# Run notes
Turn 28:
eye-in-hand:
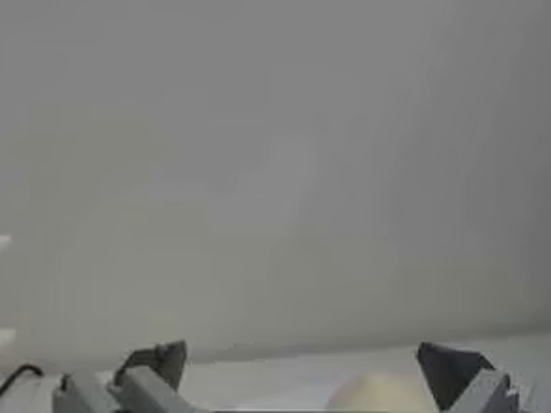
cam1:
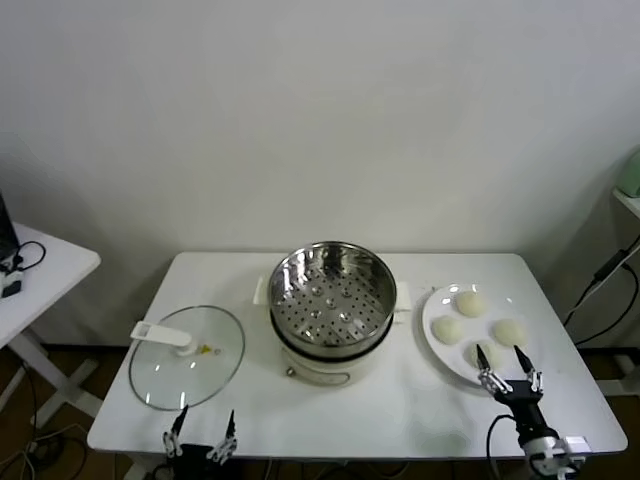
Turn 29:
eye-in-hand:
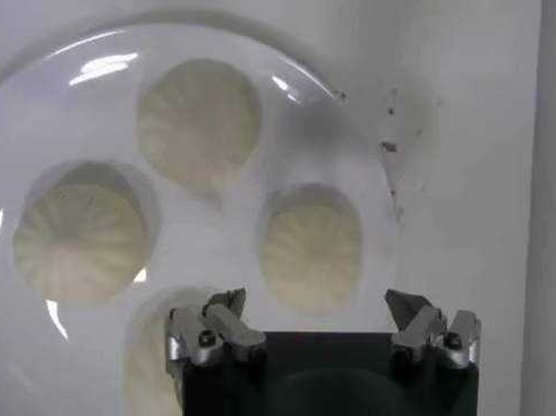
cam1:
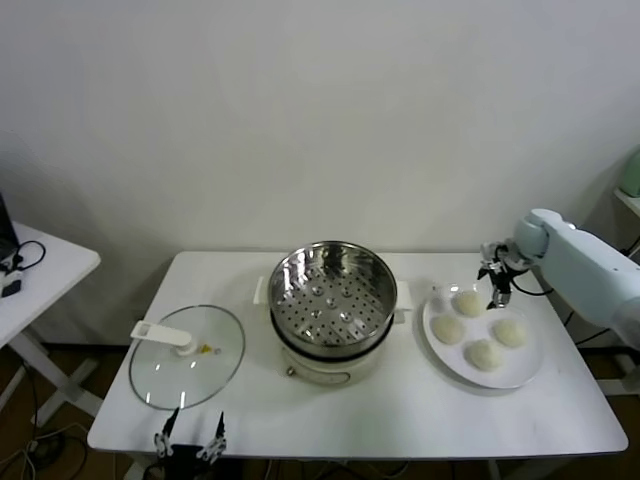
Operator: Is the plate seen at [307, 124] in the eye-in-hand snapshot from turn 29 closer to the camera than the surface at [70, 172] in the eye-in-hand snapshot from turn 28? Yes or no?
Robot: Yes
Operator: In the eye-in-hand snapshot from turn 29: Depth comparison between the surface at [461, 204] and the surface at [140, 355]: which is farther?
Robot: The surface at [461, 204]
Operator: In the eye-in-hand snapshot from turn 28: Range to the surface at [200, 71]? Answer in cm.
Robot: 61.3 centimeters
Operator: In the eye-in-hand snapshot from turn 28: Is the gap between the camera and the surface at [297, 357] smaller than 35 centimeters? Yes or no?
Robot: No
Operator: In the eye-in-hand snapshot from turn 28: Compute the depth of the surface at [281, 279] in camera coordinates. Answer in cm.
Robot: 65.2 centimeters
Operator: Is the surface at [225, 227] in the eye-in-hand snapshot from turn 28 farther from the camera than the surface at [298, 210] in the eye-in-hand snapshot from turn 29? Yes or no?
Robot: Yes
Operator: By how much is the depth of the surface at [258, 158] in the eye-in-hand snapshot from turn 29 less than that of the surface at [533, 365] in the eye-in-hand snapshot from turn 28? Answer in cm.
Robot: 28.1 centimeters
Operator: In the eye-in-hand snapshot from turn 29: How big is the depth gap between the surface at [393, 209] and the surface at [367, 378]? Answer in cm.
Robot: 17.1 centimeters
